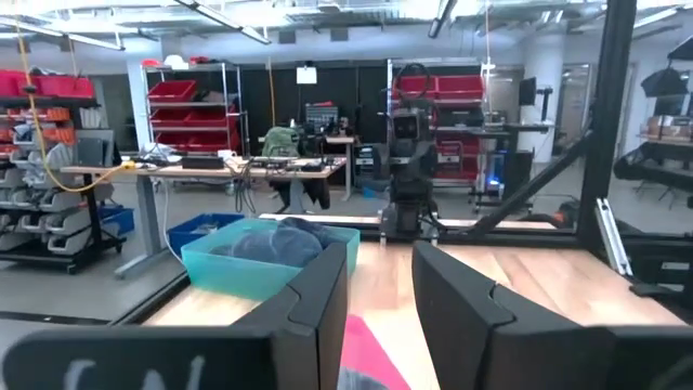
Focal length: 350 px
(1) For this image, determine the depth of pixel (52,96). (in metres) No need to be exact. Leave out the unit.
Solution: 2.3
(2) Which is the more faraway one, pixel (337,68) or pixel (187,225)?
Solution: pixel (337,68)
(3) Who's closer to the camera, pixel (531,135) or pixel (607,285)?
Solution: pixel (607,285)
(4) Not the pixel distance, the real one: how far is pixel (531,135) from pixel (548,126), in metres? No need to be exact. Leave out the unit.
Solution: 0.2
(5) how far away is pixel (258,196) from the camera in this shot
(in metres) No need to be exact. Leave out the unit.
Solution: 3.7
(6) Where along the depth axis is pixel (548,126), counting from the camera, in metres? No need to be exact. Leave out the unit.
Solution: 3.8
